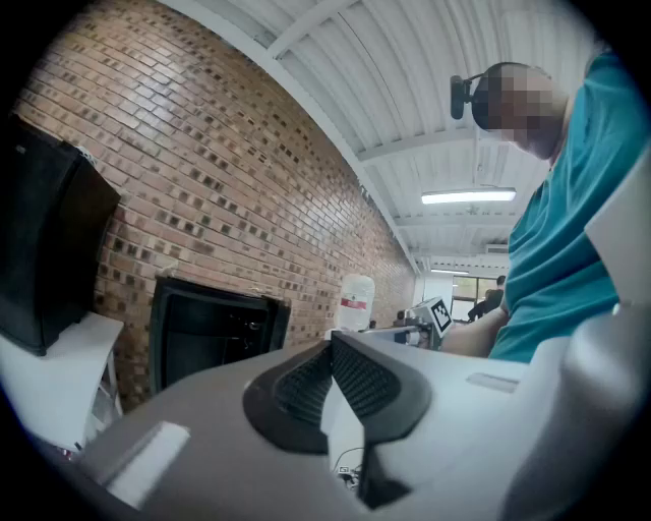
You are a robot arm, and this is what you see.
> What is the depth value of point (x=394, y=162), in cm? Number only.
183.5
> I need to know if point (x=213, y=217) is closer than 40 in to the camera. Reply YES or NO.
YES
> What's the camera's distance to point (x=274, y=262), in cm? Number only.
90.9
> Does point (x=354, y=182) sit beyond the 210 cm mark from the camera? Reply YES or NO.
NO
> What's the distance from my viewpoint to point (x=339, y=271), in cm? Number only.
146.2
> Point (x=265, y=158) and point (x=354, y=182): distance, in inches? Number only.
43.2
